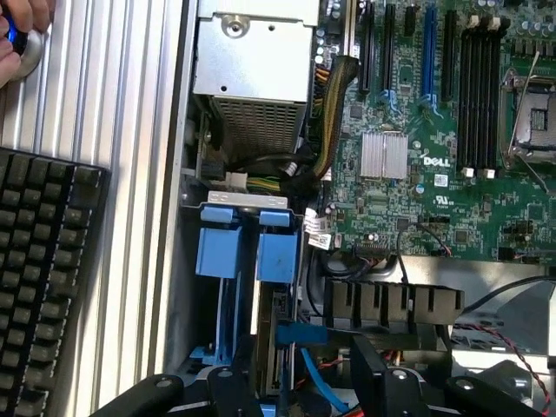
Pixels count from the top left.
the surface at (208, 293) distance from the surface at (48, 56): 315 mm.
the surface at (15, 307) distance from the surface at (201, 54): 285 mm.
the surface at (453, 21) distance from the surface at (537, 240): 227 mm.
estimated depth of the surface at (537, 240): 327 mm.
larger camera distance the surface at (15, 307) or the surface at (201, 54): The surface at (15, 307).
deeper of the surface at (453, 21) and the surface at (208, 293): The surface at (453, 21).
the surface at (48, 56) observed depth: 352 mm.
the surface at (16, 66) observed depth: 328 mm.
